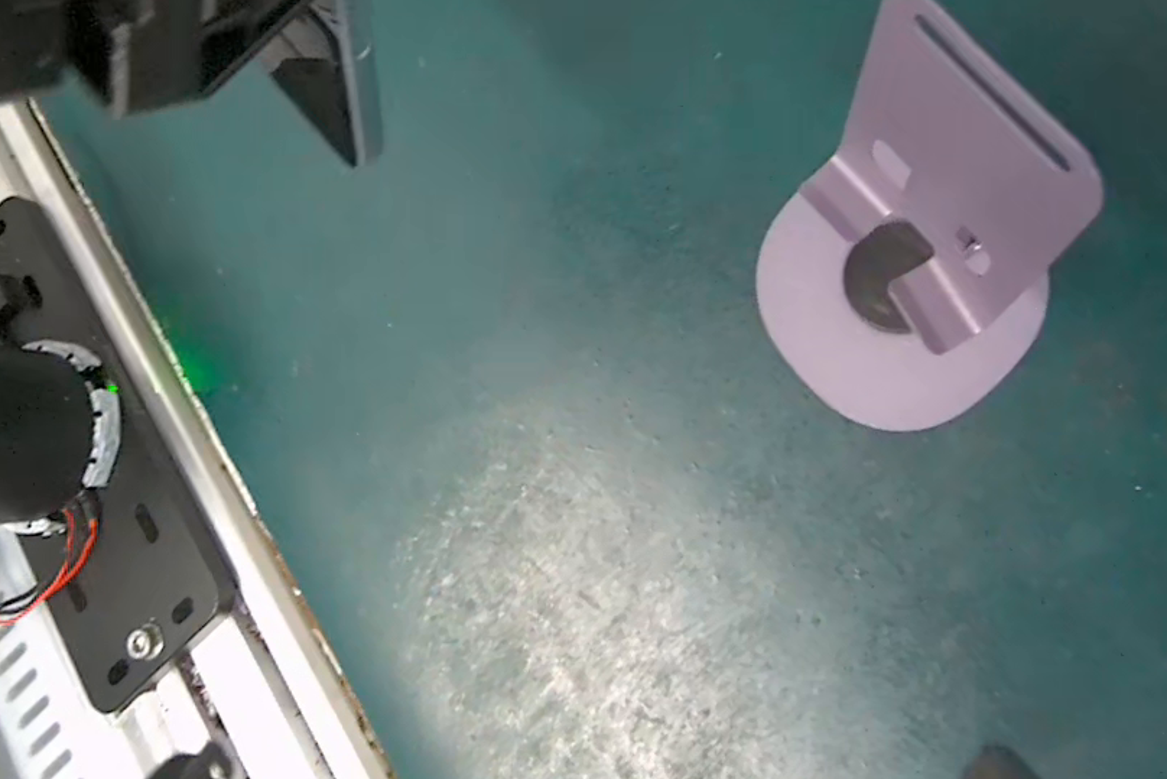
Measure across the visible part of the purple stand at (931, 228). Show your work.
Real size: about 6.7 cm
Endpoints: (818, 172), (1047, 286)
Size in the image = sqrt((1047 - 818)^2 + (286 - 172)^2) = 256 px
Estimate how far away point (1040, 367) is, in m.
0.292
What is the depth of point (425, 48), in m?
0.380
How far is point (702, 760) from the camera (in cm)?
30.4
